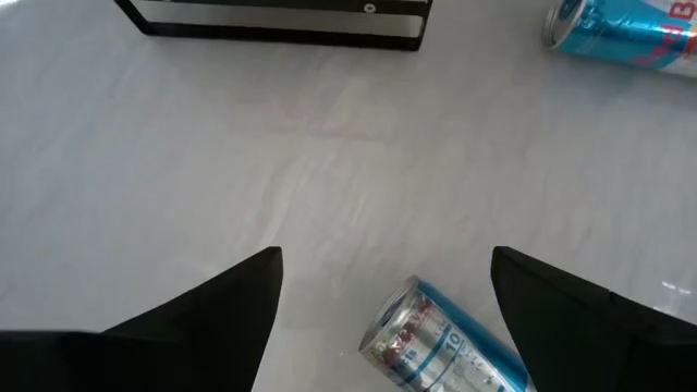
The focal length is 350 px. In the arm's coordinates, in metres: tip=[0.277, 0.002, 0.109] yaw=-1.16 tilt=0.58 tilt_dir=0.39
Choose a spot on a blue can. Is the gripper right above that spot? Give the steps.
Blue can: pixel (637, 33)
Going straight down, the gripper lands at: (366, 273)
Gap right in the image ≈ 0.160 m
Gap up in the image ≈ 0.137 m
Image right, in the arm's axes = (cos(yaw), sin(yaw)) = (cos(-1.16), sin(-1.16)) = (0.399, -0.917)
Image up, in the arm's axes = (-sin(yaw), cos(yaw)) = (0.917, 0.399)
Move = gap right × image right + gap up × image up = 0.160 × (0.399, -0.917) + 0.137 × (0.917, 0.399) = (0.189, -0.092) m
Target = tip + move = (0.277, 0.002) + (0.189, -0.092) = (0.466, -0.090) m
Length of the move = √(0.189² + (-0.092)²) = 0.210 m
Lined up (within 0.02 m)? 0.210 ≥ 0.02, so no
